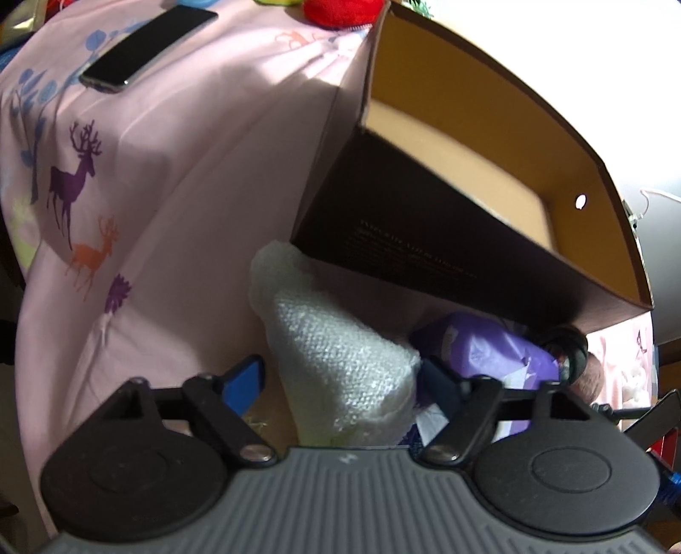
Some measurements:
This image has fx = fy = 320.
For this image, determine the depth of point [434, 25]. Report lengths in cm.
20.3 centimetres.
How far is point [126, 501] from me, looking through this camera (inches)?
1.5 inches.
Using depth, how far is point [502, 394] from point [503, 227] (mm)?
73 millimetres.
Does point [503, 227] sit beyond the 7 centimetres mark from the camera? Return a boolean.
True
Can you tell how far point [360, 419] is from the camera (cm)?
11.3 centimetres.
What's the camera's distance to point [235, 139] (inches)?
8.6 inches.
